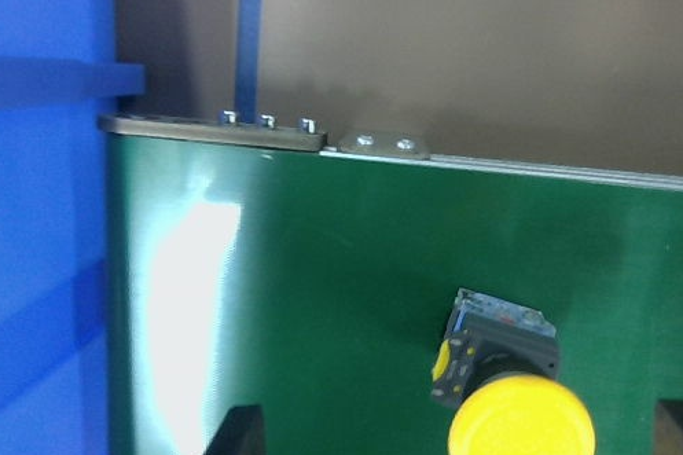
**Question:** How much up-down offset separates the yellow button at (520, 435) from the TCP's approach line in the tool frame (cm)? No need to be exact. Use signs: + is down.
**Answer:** +1

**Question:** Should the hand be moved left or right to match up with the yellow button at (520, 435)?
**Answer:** right

